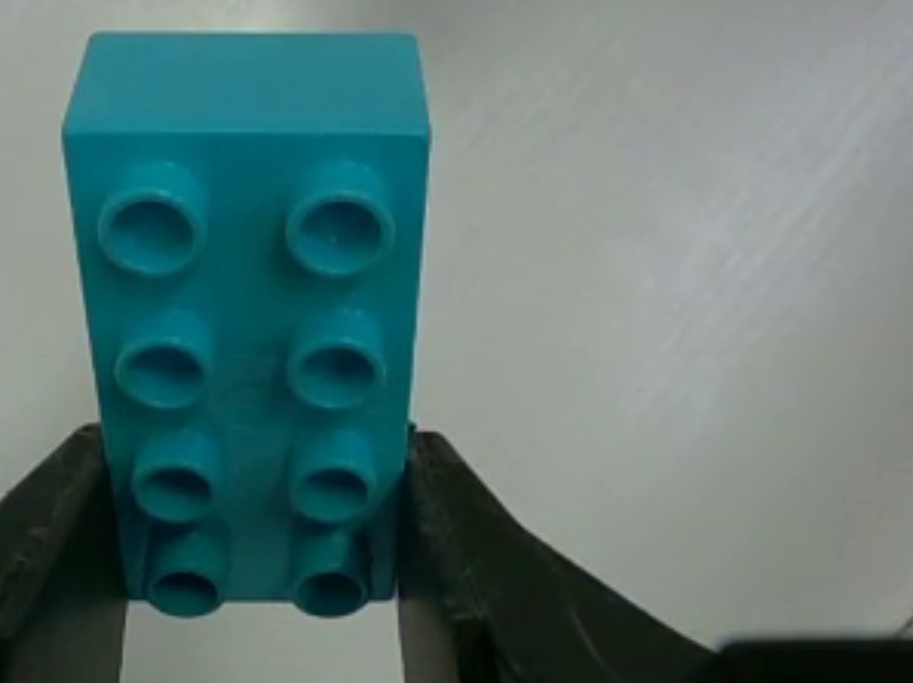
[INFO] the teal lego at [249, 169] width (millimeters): 30
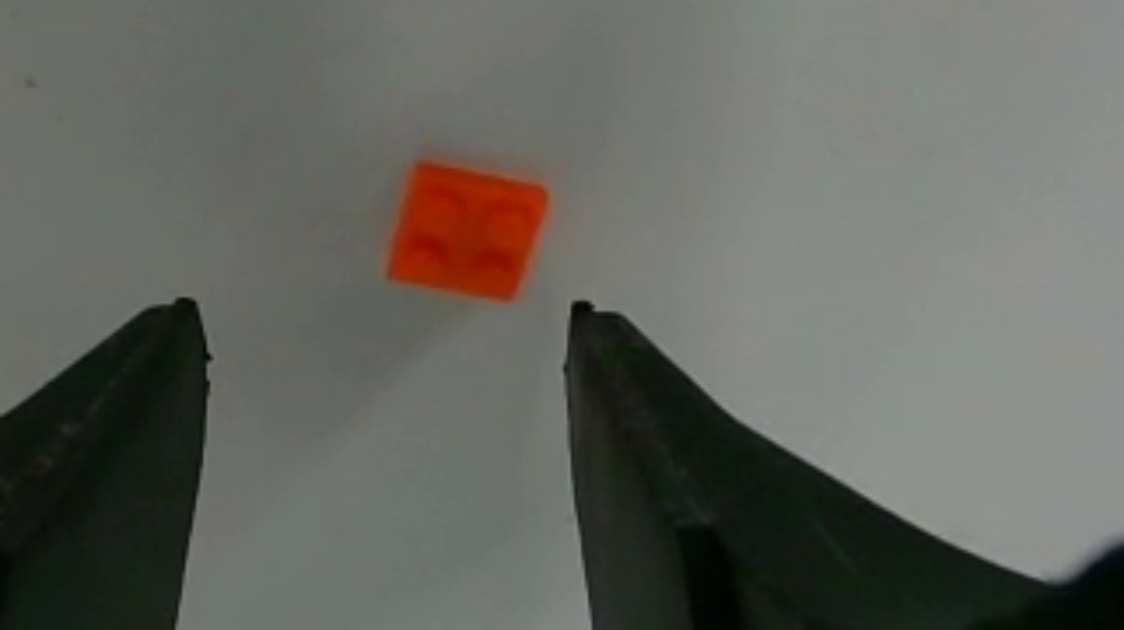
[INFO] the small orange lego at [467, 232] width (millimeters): 16
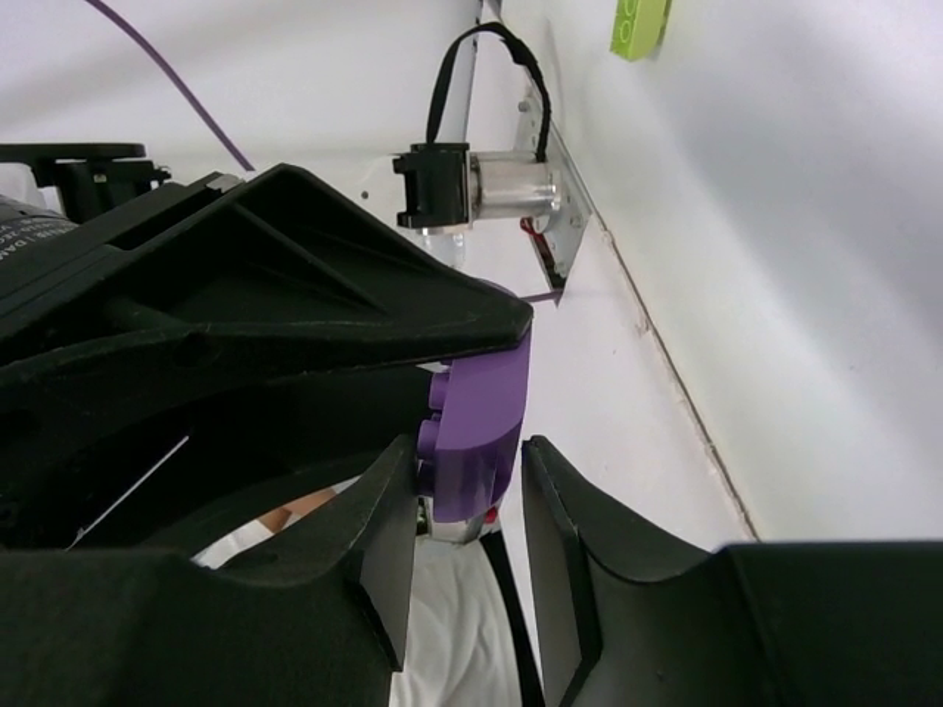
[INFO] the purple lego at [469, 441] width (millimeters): 22
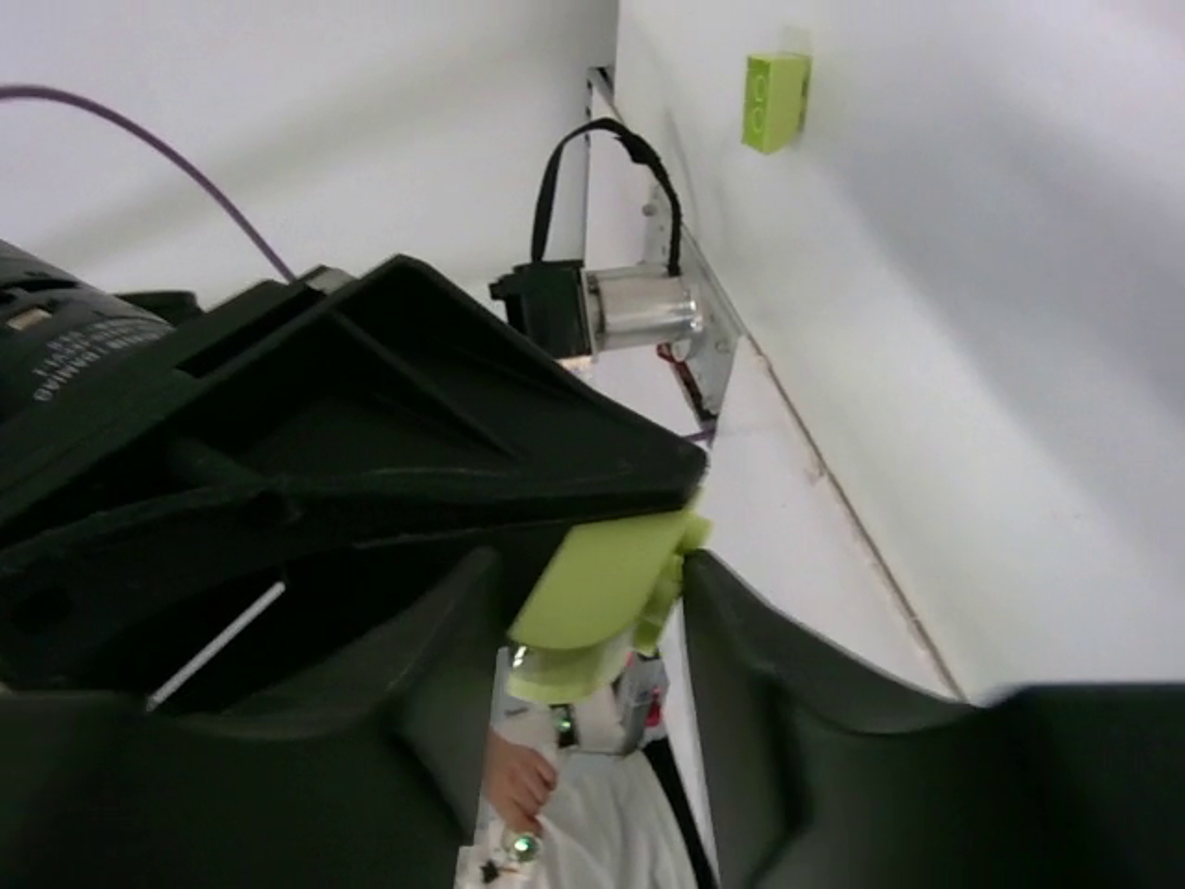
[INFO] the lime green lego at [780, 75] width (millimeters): 35
